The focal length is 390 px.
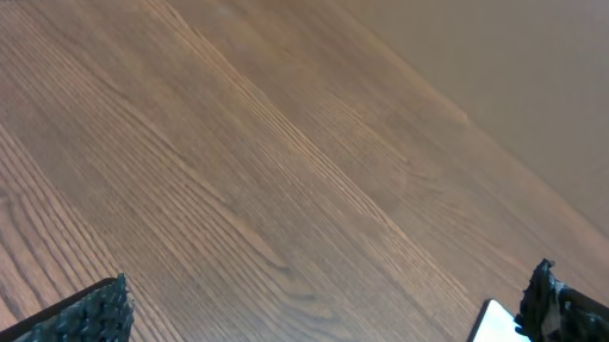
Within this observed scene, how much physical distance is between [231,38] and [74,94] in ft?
0.825

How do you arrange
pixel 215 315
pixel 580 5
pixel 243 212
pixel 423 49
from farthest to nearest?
pixel 423 49 → pixel 580 5 → pixel 243 212 → pixel 215 315

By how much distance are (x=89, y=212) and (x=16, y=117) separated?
0.130m

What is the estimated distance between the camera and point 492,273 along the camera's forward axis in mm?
517

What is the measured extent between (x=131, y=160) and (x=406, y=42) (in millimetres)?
584

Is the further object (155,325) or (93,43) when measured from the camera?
(93,43)

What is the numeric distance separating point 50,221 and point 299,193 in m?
0.250

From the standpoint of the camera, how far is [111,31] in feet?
1.658

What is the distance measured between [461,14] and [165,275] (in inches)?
25.73

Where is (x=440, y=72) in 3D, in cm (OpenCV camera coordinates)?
(26.9, -19.6, 75.3)

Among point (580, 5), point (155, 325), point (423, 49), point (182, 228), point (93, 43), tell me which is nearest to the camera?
point (155, 325)

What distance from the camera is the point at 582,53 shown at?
60.8cm

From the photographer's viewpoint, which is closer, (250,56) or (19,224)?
(19,224)

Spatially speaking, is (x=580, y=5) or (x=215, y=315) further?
(x=580, y=5)

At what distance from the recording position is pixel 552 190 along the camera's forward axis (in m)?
0.710

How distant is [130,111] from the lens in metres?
0.443

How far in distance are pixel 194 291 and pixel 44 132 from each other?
0.716 feet

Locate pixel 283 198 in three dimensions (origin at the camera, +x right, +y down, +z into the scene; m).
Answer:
(-0.025, 0.032, 0.454)

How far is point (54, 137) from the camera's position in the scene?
38.8 cm

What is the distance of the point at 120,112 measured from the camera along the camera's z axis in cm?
43.6

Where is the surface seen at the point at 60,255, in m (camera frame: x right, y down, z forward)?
(-0.204, 0.071, 0.328)

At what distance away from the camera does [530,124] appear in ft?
2.285

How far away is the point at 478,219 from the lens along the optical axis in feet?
1.879
